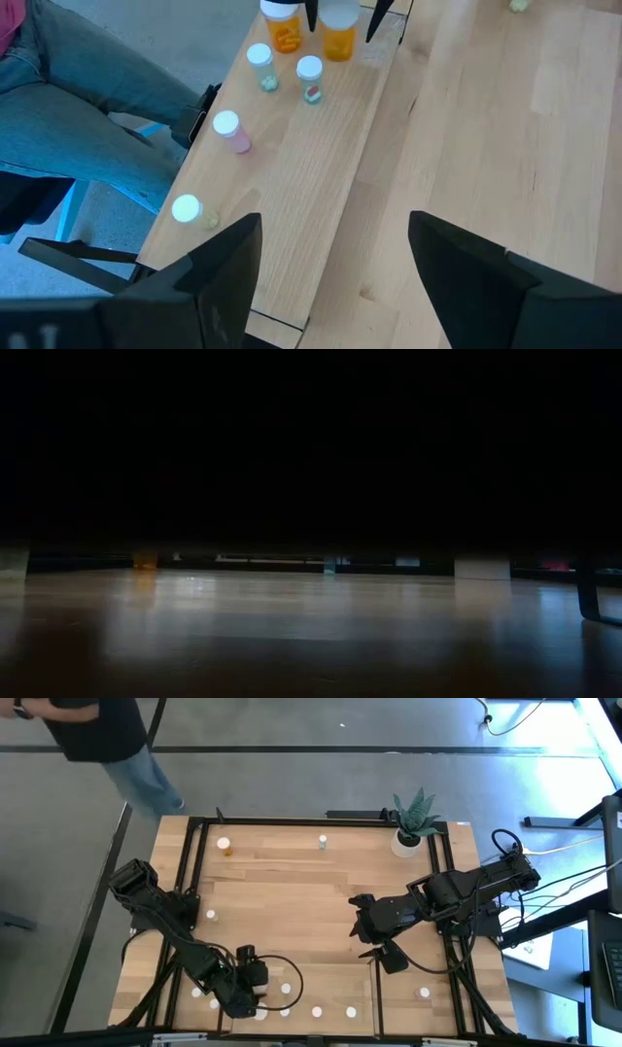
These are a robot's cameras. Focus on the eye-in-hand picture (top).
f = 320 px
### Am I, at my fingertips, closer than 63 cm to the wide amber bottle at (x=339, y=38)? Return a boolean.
true

